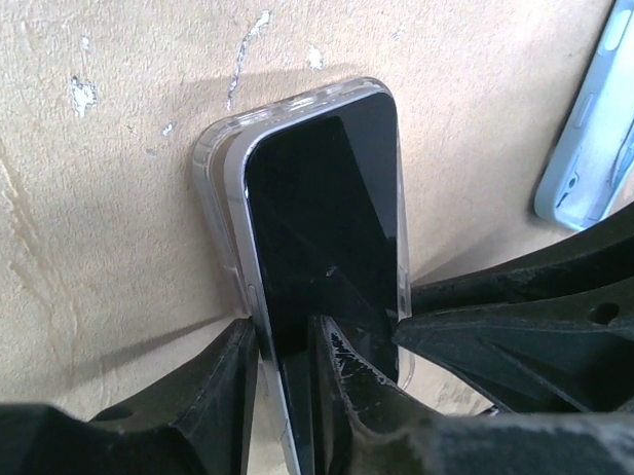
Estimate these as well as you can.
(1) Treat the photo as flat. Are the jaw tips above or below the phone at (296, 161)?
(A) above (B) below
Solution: (B) below
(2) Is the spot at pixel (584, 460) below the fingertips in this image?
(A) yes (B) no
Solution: (A) yes
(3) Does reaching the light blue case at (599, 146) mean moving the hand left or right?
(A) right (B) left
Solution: (A) right
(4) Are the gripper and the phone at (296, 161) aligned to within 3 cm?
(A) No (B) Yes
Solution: (A) No
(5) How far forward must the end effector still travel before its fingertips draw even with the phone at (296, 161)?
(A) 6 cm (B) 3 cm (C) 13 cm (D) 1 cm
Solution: (B) 3 cm
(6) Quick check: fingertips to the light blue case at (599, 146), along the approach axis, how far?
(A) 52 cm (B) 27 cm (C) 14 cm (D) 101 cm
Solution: (C) 14 cm
